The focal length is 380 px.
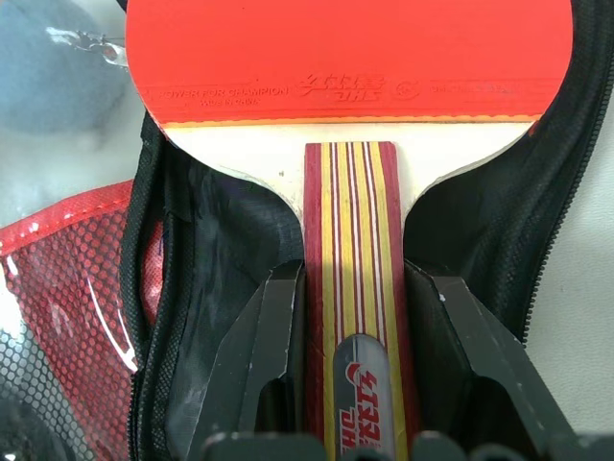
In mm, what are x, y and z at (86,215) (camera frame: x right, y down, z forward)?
(-89, -7, 151)

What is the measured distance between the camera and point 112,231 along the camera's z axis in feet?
0.489

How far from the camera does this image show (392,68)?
0.110 meters

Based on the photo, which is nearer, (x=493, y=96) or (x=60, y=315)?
(x=493, y=96)

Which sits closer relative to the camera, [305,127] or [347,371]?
[347,371]

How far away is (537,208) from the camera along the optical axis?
0.375ft

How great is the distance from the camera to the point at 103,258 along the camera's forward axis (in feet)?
0.486

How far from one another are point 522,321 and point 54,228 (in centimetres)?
17.6

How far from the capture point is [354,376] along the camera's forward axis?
0.249ft

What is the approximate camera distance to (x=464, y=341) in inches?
2.43

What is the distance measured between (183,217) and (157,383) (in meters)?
0.060

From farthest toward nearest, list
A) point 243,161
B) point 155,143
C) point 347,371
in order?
point 155,143 > point 243,161 > point 347,371

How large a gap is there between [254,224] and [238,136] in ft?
0.121

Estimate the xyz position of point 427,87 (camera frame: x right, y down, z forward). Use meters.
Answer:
(0.036, -0.042, 0.108)

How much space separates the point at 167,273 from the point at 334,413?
8.6cm

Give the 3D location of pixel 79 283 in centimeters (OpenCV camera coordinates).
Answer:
(-9.2, 2.1, 15.0)

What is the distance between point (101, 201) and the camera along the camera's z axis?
0.151m

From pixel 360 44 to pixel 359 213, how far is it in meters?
0.056

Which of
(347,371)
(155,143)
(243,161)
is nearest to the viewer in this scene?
(347,371)

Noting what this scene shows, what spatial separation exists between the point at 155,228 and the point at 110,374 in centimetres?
5.9

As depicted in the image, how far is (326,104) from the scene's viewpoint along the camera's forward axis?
109 mm

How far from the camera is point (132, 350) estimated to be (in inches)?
5.43

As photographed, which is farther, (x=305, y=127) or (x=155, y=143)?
(x=155, y=143)
